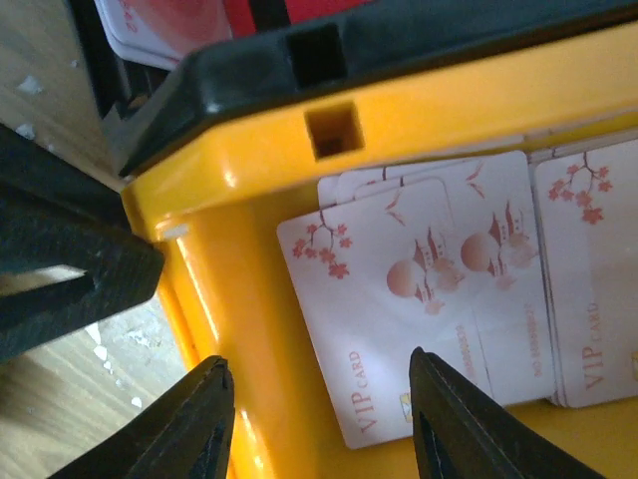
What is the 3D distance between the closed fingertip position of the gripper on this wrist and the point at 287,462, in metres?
0.034

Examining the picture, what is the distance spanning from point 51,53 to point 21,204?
88mm

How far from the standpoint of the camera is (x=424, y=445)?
3.41 inches

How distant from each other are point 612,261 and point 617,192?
0.020 m

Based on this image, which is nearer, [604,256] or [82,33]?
[82,33]

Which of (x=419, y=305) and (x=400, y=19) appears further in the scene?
(x=419, y=305)

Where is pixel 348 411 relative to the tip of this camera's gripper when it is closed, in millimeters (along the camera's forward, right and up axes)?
(29, 8, -22)

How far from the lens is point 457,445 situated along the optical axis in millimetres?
69

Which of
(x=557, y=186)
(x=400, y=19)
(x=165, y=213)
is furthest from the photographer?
(x=557, y=186)

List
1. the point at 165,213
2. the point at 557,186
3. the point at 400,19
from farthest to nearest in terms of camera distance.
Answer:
1. the point at 557,186
2. the point at 165,213
3. the point at 400,19

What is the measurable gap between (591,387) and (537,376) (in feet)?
0.060

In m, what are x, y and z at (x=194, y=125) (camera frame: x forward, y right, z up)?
(0.054, -0.018, 0.016)

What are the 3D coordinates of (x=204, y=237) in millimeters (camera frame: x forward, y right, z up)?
(93, -28, 1)

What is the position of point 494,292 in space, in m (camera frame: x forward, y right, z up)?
(0.115, 0.052, -0.015)

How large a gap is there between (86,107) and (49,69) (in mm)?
16

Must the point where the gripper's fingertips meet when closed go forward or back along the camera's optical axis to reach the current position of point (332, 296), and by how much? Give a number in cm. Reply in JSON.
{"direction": "forward", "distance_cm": 2.0}

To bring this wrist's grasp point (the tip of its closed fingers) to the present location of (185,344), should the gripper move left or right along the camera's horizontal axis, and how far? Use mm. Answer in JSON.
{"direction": "left", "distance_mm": 37}

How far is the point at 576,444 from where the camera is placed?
0.385 feet

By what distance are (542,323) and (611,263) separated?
1.01 inches

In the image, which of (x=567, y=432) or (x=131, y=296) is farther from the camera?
(x=567, y=432)

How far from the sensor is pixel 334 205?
10.8 cm

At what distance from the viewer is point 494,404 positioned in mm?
66

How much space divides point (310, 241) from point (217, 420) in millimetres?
51

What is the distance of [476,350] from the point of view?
120mm

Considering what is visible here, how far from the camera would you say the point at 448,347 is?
0.391ft

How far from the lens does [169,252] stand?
0.307 ft

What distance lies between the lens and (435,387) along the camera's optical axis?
7.9 centimetres
